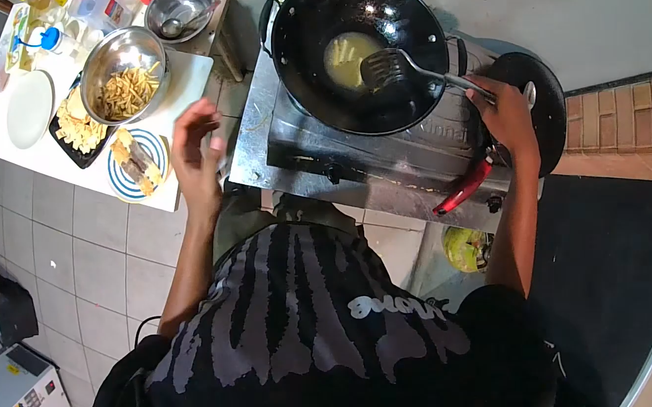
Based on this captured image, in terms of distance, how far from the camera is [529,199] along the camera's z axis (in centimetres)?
35.5

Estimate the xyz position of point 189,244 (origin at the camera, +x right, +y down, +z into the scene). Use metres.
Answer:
(-0.176, 0.057, 0.365)

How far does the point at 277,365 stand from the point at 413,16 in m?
0.591

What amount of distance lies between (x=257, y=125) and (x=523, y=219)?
57.2cm

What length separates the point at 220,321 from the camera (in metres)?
0.259

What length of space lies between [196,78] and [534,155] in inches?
25.26

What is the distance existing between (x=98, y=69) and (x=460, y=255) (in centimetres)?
150.5

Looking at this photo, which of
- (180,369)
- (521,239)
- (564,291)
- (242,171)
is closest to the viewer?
(180,369)

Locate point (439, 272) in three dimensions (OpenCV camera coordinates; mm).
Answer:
(601, 372, 1500)

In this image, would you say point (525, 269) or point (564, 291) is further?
point (564, 291)

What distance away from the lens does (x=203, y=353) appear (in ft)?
0.722

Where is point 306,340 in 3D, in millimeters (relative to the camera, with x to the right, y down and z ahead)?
(-16, 119, 244)

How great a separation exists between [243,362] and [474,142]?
0.609m

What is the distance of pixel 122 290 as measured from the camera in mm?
1419

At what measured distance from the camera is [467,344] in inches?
9.19

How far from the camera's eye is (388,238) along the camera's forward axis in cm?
154.7

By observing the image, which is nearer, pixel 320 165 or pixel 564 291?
pixel 320 165

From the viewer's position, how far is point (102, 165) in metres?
0.632

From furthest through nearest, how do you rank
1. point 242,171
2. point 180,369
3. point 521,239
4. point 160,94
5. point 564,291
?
point 564,291
point 242,171
point 160,94
point 521,239
point 180,369

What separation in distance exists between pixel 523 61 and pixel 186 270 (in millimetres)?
820

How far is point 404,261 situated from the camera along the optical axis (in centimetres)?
156.7

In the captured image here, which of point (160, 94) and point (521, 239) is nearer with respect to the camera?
point (521, 239)

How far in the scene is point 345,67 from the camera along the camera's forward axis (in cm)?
52.8
